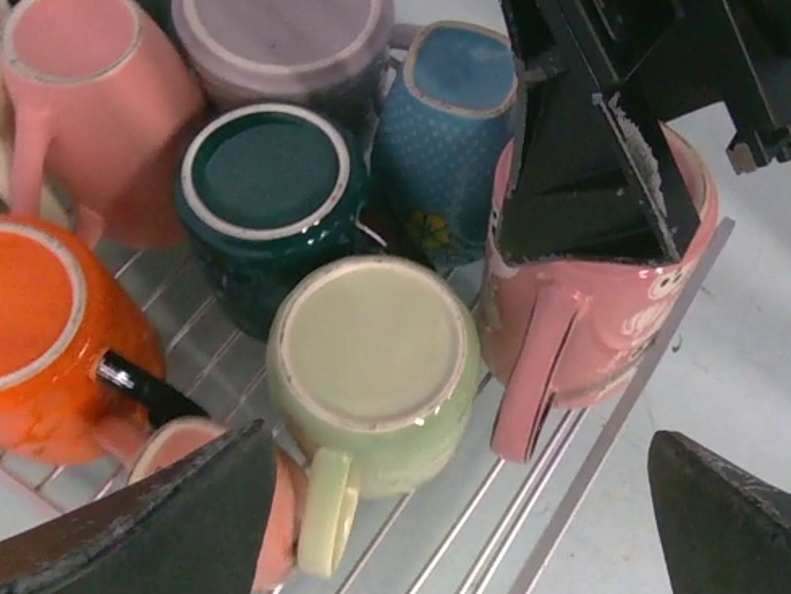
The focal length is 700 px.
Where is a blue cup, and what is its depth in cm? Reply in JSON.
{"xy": [444, 135], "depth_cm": 29.5}
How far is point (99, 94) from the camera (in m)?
0.285
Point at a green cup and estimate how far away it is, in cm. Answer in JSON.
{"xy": [372, 350], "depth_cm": 26.3}
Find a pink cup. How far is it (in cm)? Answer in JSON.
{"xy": [105, 96], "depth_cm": 28.6}
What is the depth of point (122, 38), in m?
0.289
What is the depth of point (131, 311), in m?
0.300
